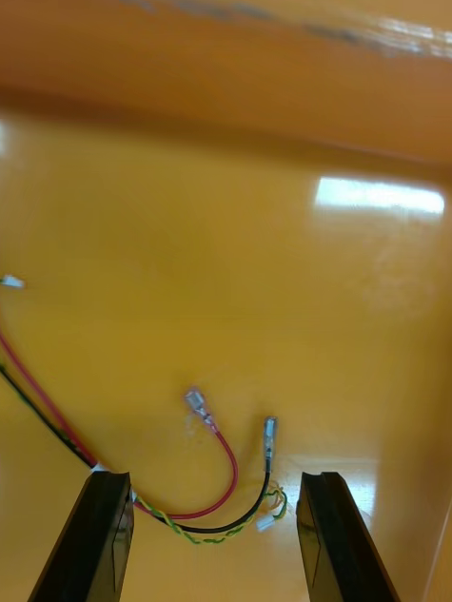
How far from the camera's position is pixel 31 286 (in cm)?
14.3

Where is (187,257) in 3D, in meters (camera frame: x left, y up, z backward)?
(0.015, 0.017, -0.148)

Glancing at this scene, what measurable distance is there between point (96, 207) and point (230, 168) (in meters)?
0.053

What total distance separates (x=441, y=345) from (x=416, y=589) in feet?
0.430

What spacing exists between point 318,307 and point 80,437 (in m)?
0.115

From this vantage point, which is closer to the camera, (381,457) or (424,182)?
(424,182)

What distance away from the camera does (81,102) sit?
0.437ft

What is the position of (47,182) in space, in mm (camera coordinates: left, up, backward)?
(66, 44, -137)

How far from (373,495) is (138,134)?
0.628 feet

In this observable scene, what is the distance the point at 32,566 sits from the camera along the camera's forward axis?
16.6 cm

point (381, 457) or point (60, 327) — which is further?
point (381, 457)

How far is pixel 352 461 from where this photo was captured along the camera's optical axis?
0.175 metres

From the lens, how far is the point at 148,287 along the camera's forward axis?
149 millimetres

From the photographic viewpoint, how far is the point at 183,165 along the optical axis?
0.142m

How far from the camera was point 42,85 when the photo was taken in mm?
128

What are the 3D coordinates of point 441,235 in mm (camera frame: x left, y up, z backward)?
(-91, 28, -159)

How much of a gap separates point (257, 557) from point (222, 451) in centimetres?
6.1

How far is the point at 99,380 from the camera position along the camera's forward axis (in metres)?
0.153

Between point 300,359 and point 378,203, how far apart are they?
7.2cm

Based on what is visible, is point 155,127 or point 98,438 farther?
point 98,438

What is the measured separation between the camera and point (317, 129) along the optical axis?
141 mm
